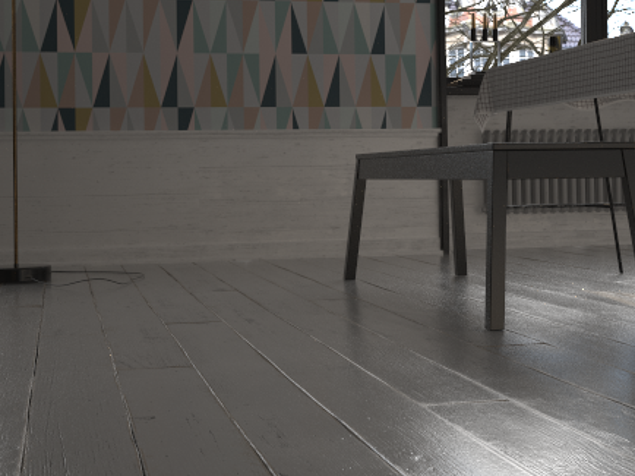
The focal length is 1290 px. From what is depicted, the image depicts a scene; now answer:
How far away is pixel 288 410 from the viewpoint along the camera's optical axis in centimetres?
217

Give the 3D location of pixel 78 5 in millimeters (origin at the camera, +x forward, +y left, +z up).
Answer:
(5784, 1066, 1040)

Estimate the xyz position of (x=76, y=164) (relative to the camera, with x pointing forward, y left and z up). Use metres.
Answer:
(5.81, 1.07, 0.33)

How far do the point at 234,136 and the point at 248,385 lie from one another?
3581mm

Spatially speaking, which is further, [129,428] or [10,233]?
[10,233]

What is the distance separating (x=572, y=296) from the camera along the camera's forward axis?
12.9 ft

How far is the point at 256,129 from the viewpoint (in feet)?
19.6

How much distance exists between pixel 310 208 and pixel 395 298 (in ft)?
6.72

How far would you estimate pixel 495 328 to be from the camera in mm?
3137

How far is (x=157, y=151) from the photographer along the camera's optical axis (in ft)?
19.3

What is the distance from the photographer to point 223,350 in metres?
2.93

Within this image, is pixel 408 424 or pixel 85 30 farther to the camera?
pixel 85 30

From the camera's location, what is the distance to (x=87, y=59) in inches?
228

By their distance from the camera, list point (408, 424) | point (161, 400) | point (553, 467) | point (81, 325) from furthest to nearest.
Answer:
point (81, 325) > point (161, 400) > point (408, 424) > point (553, 467)

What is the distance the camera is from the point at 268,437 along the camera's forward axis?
195 centimetres

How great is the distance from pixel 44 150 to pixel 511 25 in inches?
1336

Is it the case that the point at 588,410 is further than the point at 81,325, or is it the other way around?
the point at 81,325

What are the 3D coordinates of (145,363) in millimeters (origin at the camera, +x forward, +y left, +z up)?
(2736, 355, -259)

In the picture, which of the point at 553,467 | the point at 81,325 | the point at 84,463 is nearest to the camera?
the point at 553,467

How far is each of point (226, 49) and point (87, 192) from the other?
0.90 m

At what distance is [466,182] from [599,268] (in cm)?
154

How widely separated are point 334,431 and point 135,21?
4140mm

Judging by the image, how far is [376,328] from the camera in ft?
10.6
